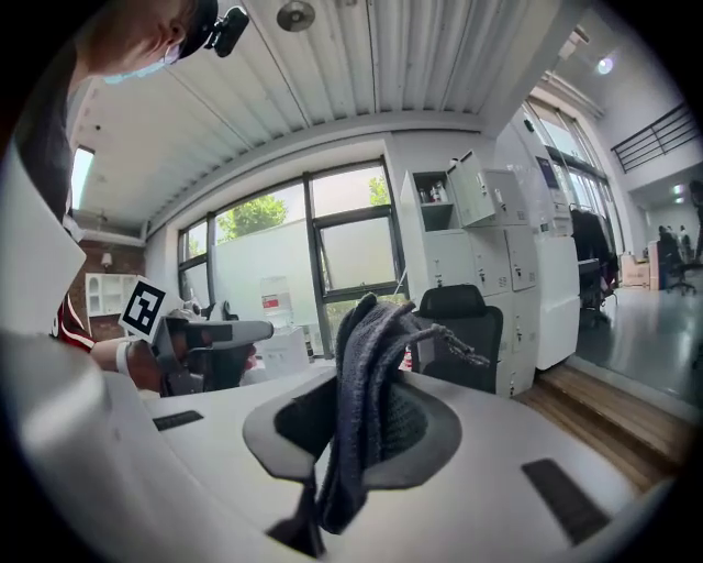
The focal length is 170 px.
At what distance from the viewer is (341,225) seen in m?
1.890

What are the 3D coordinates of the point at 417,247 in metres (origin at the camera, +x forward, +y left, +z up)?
(1.120, -0.430, 0.253)

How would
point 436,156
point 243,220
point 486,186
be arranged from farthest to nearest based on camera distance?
point 243,220, point 436,156, point 486,186

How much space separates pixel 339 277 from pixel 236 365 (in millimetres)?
1756

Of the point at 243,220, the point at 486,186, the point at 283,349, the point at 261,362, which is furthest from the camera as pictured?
the point at 243,220

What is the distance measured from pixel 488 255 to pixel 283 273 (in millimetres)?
2006

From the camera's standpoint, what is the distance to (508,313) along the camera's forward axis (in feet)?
3.008

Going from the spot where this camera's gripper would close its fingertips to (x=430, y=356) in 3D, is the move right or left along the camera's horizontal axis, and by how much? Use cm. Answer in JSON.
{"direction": "right", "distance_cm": 42.0}

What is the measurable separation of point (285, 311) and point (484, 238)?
5.322 ft

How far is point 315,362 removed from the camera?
1792mm

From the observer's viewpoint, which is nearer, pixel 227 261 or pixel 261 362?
pixel 261 362

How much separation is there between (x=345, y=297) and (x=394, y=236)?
2.770 ft

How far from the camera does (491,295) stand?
3.061ft

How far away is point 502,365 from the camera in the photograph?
3.009ft

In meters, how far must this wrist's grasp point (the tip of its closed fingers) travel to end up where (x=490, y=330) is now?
0.971

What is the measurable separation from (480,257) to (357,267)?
124.8 centimetres

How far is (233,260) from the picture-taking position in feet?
6.640

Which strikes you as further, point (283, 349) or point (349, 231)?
point (349, 231)

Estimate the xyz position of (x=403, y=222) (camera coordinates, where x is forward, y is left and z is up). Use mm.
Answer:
(1461, -434, 566)

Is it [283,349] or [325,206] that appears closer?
[283,349]

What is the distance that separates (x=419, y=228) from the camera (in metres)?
1.019

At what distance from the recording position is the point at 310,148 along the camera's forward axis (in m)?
1.543

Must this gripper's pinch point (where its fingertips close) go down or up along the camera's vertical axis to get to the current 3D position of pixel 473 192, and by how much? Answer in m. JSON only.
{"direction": "up", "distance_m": 0.603}

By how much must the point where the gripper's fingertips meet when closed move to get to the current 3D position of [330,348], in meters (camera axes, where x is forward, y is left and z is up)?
(1.737, 0.298, -0.683)

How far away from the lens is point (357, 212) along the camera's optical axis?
5.834 feet

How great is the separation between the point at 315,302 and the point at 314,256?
1.676 feet

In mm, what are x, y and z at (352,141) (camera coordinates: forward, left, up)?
(1494, 49, 1552)
